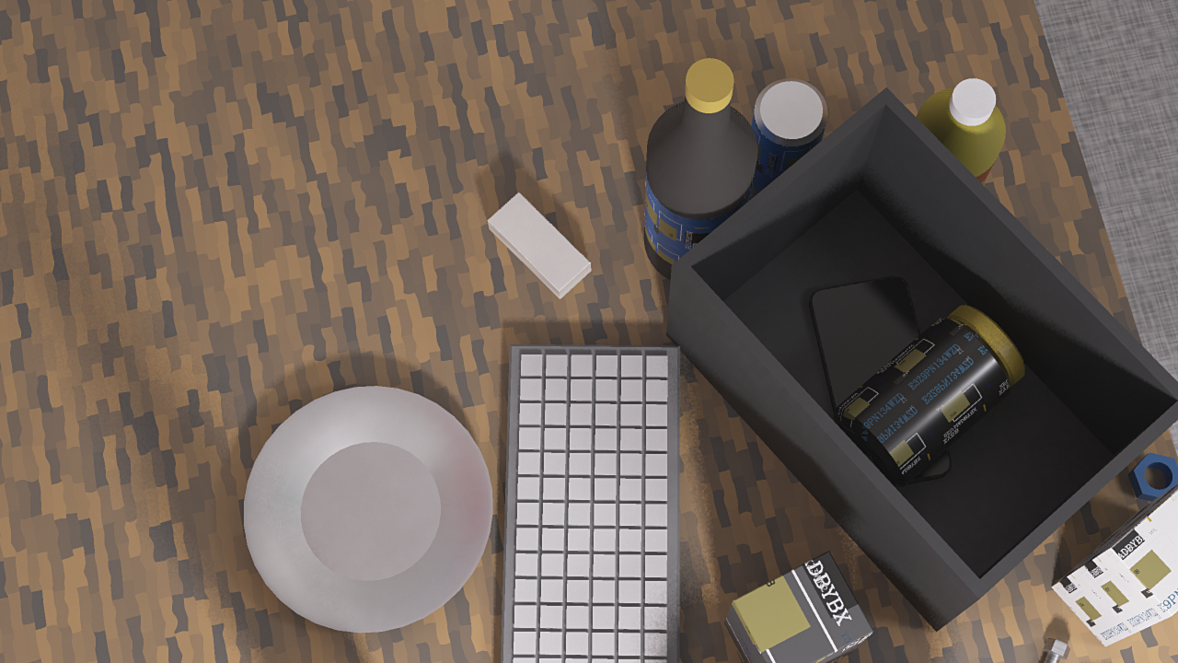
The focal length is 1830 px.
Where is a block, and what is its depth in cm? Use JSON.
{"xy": [539, 245], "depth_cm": 140.9}
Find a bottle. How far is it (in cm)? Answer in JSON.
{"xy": [696, 166], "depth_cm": 121.7}
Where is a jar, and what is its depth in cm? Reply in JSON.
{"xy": [930, 393], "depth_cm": 130.3}
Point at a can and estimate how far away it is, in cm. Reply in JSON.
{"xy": [785, 127], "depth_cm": 131.2}
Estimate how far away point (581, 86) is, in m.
1.469
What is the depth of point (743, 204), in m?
1.290
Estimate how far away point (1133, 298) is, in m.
2.104
